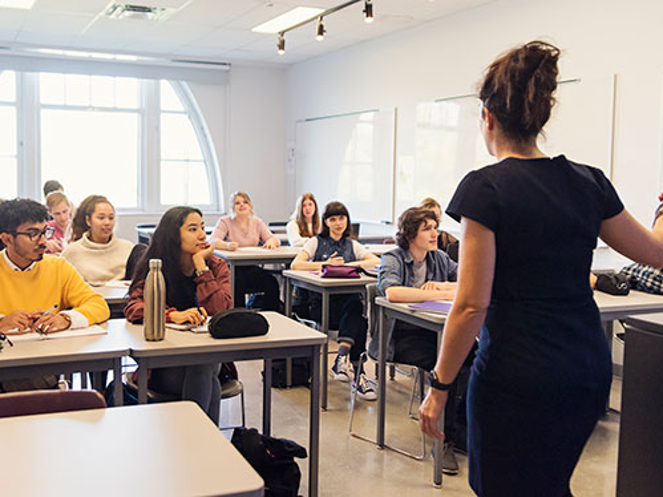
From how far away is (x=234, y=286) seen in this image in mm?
5996

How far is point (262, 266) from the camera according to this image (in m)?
6.71

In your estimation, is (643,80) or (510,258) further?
(643,80)

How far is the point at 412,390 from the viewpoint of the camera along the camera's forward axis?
487 centimetres

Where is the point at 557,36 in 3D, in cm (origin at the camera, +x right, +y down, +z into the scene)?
(182, -170, 591)

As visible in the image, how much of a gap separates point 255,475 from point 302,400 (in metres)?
3.20

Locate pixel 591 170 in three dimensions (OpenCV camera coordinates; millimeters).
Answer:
(605, -181, 1705)

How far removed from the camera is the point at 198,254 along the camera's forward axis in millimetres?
3290

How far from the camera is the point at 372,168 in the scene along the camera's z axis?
8518mm

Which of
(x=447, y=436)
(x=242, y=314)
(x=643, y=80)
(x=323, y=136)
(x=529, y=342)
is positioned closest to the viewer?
(x=529, y=342)

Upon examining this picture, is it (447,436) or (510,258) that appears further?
(447,436)

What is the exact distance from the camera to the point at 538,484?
1.59 meters

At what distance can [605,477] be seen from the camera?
3.49m

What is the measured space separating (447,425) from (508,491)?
2103 millimetres

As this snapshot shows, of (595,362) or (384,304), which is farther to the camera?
(384,304)

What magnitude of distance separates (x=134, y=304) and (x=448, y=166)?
4629mm

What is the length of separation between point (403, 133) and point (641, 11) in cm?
312

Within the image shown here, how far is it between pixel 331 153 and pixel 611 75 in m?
4.60

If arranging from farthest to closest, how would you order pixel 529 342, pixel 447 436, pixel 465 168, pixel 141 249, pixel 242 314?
pixel 465 168 → pixel 141 249 → pixel 447 436 → pixel 242 314 → pixel 529 342

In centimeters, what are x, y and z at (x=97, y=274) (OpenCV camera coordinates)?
(-137, 15, 435)

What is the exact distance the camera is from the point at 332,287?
15.2 feet

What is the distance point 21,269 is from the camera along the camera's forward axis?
3.00 m

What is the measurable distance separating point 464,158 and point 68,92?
5.74 m
